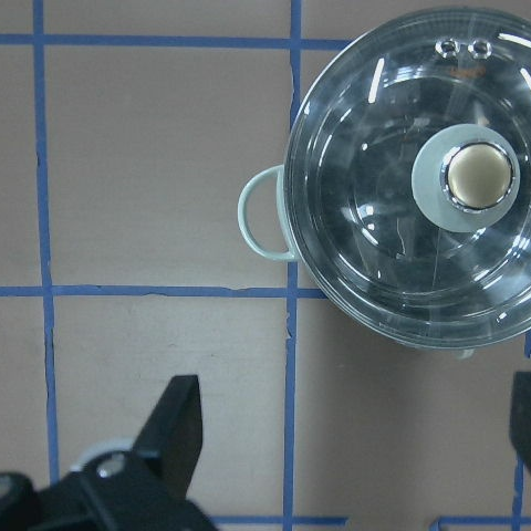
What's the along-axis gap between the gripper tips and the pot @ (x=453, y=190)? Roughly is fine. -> 6 in.
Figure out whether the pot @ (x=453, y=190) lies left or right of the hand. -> Right.
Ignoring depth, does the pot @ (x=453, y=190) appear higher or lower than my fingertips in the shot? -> Higher.
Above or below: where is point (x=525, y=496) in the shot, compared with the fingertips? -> Below.
